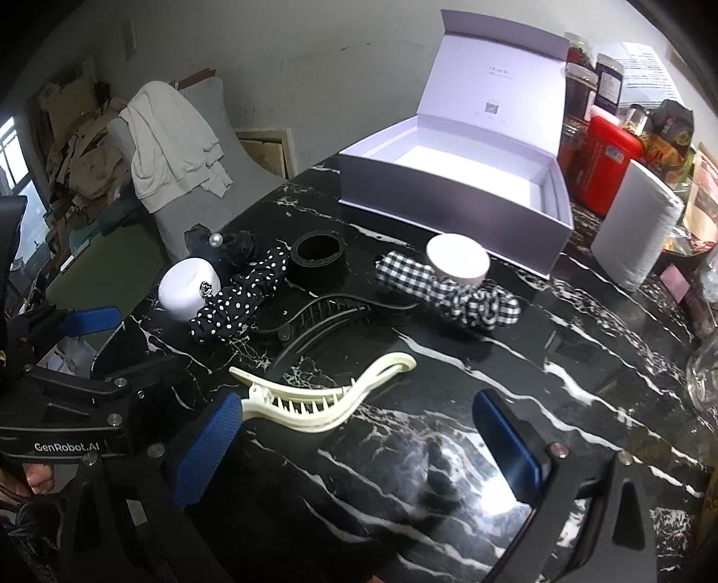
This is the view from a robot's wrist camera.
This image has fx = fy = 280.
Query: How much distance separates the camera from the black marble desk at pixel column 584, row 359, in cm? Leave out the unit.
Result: 15.8
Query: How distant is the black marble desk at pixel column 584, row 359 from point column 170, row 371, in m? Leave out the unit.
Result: 0.281
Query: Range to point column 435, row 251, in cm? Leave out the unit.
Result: 19.7
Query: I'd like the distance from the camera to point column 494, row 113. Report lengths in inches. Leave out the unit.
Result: 11.5
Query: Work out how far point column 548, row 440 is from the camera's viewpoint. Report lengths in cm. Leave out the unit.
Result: 12.8
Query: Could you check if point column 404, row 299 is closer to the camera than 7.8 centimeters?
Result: No.
